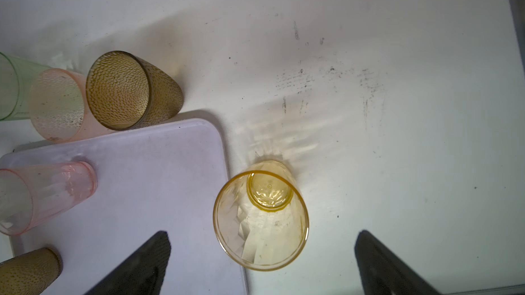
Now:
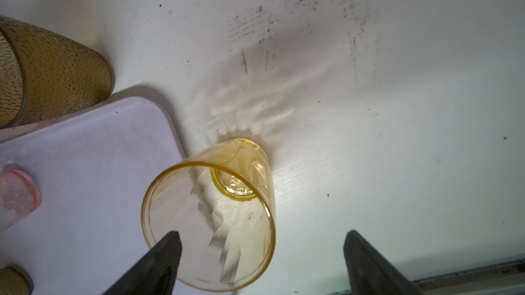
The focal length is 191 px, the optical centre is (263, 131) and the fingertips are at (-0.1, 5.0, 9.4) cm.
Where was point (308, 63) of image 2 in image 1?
[331, 113]
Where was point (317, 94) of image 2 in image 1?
[336, 136]
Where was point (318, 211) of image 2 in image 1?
[328, 229]
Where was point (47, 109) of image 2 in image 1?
[150, 120]
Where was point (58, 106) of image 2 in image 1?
[155, 119]
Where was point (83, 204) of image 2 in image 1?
[131, 197]
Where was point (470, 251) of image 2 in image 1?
[451, 280]
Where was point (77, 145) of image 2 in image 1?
[140, 149]
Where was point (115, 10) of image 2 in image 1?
[196, 56]
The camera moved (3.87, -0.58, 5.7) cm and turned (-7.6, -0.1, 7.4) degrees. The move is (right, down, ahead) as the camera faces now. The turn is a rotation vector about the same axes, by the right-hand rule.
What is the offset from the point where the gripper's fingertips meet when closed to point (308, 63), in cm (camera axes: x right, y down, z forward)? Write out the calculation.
In image 1: (331, 113)
Lens distortion: small, but non-square pixels can throw off triangulation
Estimated depth ≈ 16.9 cm
Right of the camera ≈ 4.0 cm
Down from the camera ≈ -5.6 cm
From the fingertips = (right, down, depth) - fingertips = (4.0, -5.6, 16.9) - (-0.1, 5.0, 9.4) = (4.1, -10.6, 7.5) cm
Would closing now pinch that exact spot? no
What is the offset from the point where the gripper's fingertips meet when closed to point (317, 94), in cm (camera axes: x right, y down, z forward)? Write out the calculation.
In image 1: (336, 136)
Lens distortion: small
With the camera's turn undone = (336, 136) rotated by (7.6, 0.1, -7.4) degrees = (335, 101)
Shift in x = 335 - 317 = 18 px
Pixels from centre = 335 - 263 = 72 px
Depth = (focal length × move right - pixels from centre × move ahead) / shift = (191 × 3.87 - 72 × 5.7) / 18 = (739.17 - 410.4) / 18 = 328.77 / 18 = 18.3 cm
Right of the camera ≈ 5.2 cm
Down from the camera ≈ -3.3 cm
From the fingertips = (right, down, depth) - fingertips = (5.2, -3.3, 18.3) - (-0.1, 5.0, 9.4) = (5.3, -8.3, 8.9) cm
Would closing now pinch that exact spot? no
